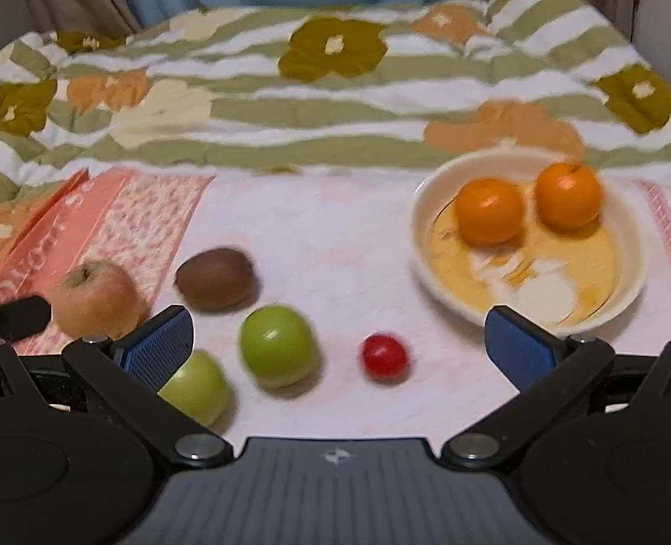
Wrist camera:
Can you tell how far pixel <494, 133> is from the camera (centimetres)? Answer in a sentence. Pixel <494, 133> is at a depth of 75.5 cm.
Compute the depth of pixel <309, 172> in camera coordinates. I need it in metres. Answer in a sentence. The camera sees pixel <309, 172> at a depth of 0.762 m.
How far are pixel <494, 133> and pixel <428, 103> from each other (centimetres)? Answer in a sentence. From pixel <494, 133> to pixel <428, 103> it is 14.6 cm.
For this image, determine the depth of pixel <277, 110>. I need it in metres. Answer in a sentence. From where the picture was taken, pixel <277, 110> is about 0.867 m away.
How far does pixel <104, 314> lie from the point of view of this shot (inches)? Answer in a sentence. The camera sees pixel <104, 314> at a depth of 12.4 in.
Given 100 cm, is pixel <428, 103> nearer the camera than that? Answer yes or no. yes
